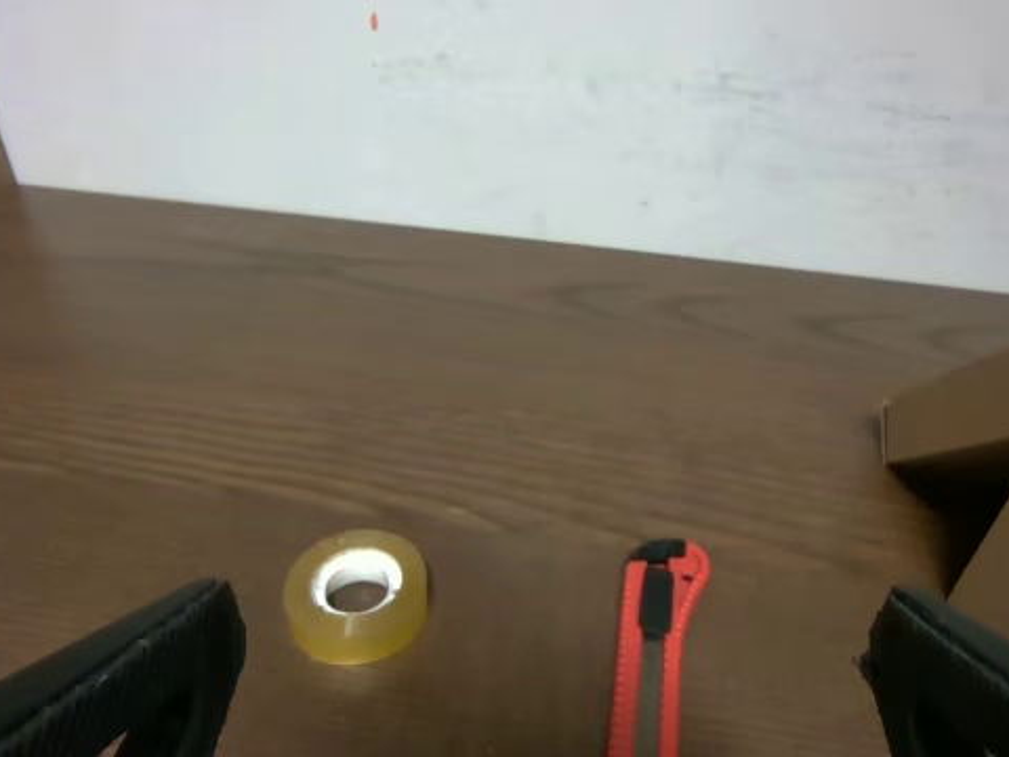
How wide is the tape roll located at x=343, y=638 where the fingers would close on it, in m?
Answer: ~0.055 meters
